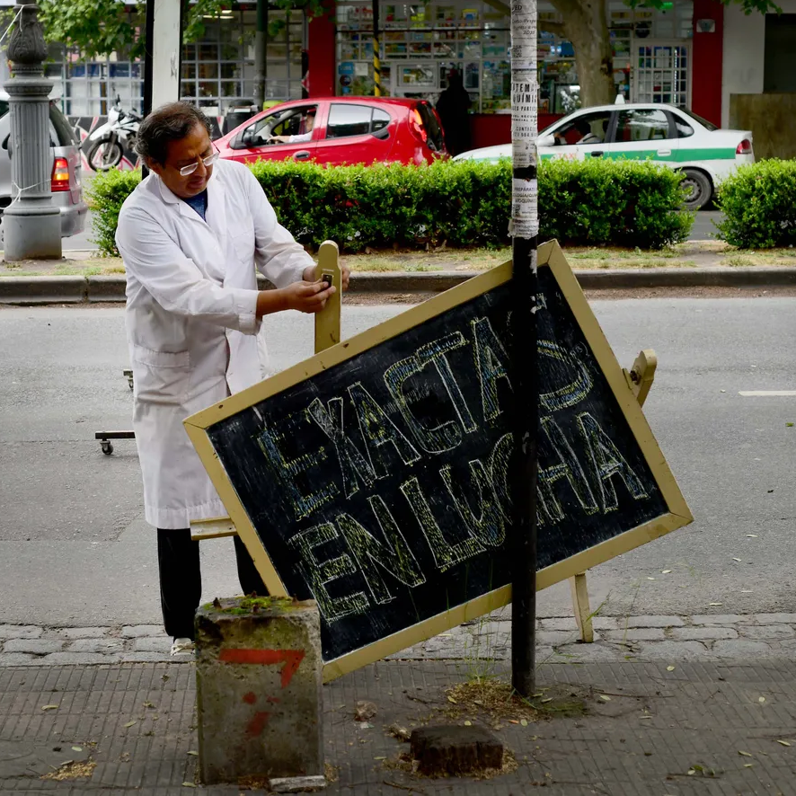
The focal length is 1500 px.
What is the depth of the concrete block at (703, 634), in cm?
495.7
